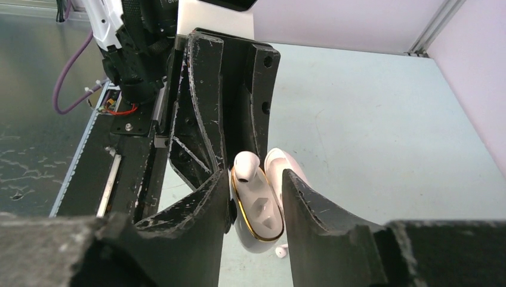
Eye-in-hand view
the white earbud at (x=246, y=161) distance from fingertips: 0.01 meters
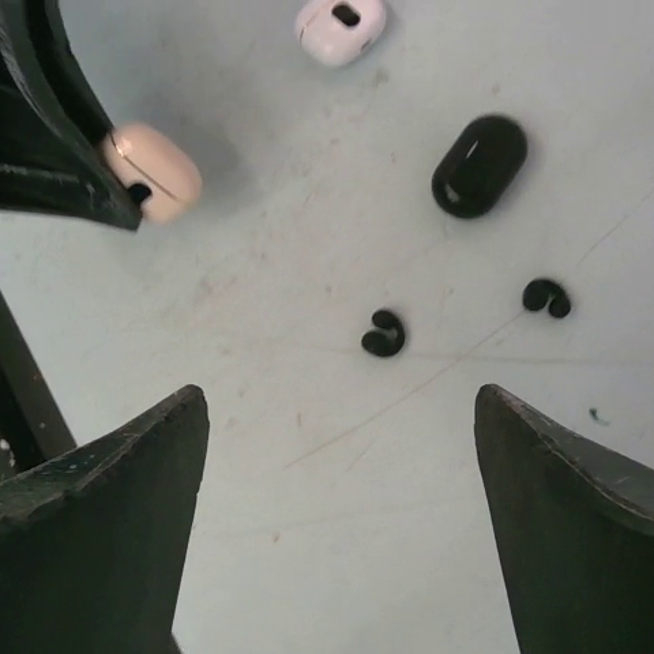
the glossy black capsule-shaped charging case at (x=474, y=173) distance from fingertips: 0.22 meters
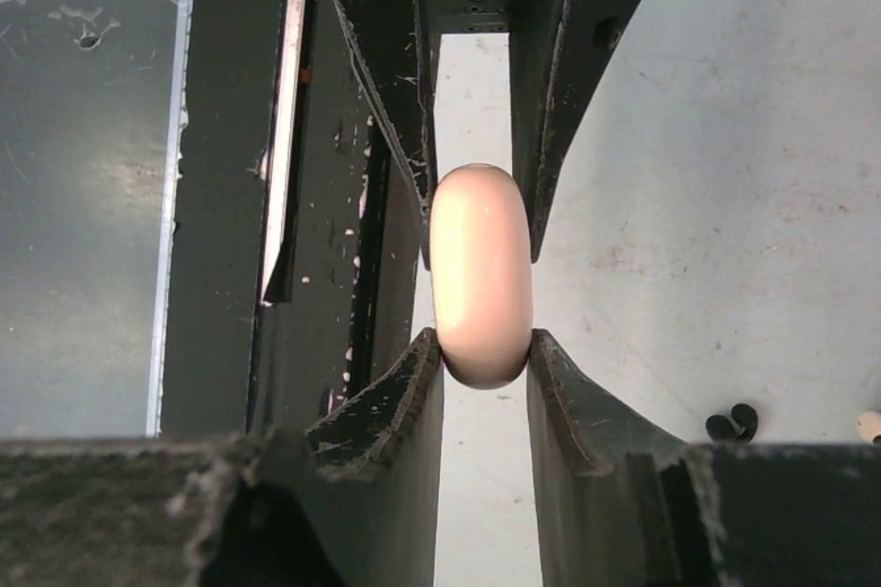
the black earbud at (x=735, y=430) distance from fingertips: 0.20 meters
